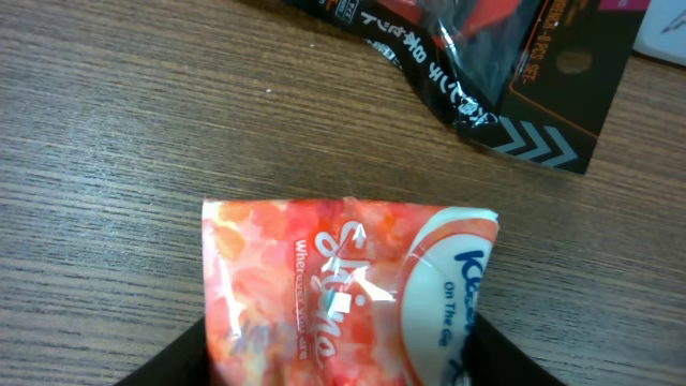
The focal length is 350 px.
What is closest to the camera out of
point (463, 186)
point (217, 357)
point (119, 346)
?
point (217, 357)

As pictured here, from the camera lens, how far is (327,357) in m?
0.067

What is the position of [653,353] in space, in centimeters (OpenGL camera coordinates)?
(10.7, -5.5, -11.9)

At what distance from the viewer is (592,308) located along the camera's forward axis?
0.118m

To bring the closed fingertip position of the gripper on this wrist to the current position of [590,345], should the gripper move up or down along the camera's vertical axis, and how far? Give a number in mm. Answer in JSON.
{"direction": "down", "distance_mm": 18}

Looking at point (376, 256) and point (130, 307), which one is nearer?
point (376, 256)

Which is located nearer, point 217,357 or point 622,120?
point 217,357

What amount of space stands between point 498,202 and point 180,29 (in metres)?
0.121

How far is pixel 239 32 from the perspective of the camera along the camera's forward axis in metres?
0.115

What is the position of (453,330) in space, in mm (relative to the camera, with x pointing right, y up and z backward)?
(22, -28, -70)

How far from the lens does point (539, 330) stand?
0.375 ft

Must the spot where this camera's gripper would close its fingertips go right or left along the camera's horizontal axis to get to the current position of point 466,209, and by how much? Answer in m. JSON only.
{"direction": "right", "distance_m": 0.026}

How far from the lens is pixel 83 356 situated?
9.5 cm

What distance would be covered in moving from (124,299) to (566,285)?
140 mm

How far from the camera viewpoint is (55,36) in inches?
4.21

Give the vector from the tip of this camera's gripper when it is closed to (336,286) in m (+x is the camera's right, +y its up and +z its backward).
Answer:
(-0.001, 0.015, 0.027)

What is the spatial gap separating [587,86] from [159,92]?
0.135 meters

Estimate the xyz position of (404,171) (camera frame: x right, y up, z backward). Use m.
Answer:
(0.020, 0.008, -0.116)

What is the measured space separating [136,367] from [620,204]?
168 mm

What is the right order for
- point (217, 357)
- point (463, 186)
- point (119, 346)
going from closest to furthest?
1. point (217, 357)
2. point (119, 346)
3. point (463, 186)

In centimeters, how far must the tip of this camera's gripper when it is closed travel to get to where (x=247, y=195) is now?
4.6

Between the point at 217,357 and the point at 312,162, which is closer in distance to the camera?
the point at 217,357

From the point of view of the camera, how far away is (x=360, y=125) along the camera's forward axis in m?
0.116

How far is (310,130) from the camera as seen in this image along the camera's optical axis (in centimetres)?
11.4

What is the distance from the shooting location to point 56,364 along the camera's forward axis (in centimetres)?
9.4

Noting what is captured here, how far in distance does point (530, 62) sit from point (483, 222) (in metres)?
0.075

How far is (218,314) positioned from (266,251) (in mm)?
16
